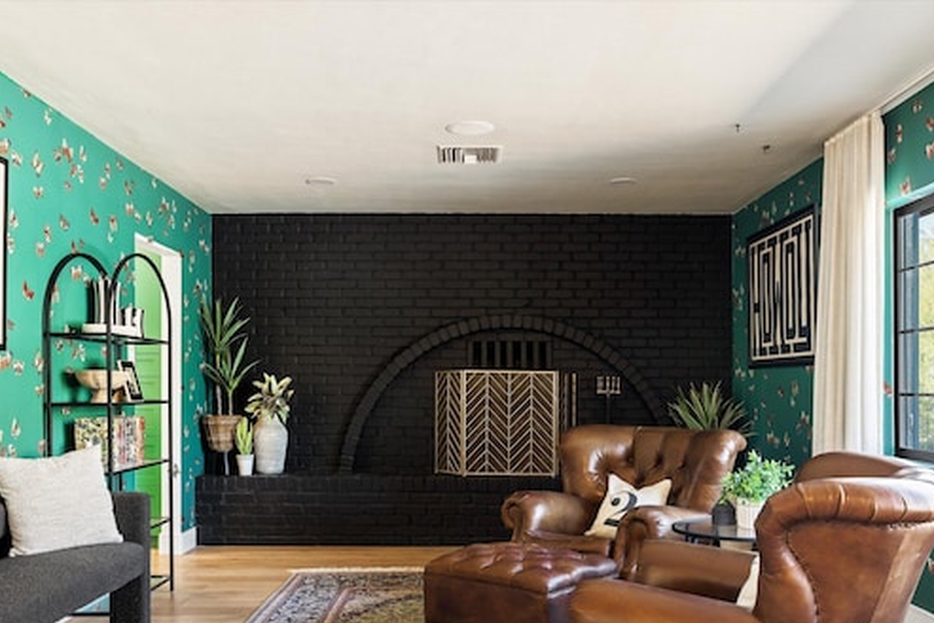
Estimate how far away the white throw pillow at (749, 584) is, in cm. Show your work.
Edge pixels: (759, 555), (740, 607)
True size ≈ 15.9 cm
Apparent size = √((759 - 740)² + (607 - 555)²) = 55 px
Focal length ≈ 920 px
Distance = focal length × true size / apparent size = 920 × 15.9 / 55 = 266.0 cm
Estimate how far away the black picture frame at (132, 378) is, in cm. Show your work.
Edge pixels: (127, 359), (133, 400)
True size ≈ 23.3 cm
Apparent size = √((133 - 127)² + (400 - 359)²) = 41 px
Distance = focal length × true size / apparent size = 920 × 23.3 / 41 = 522.8 cm
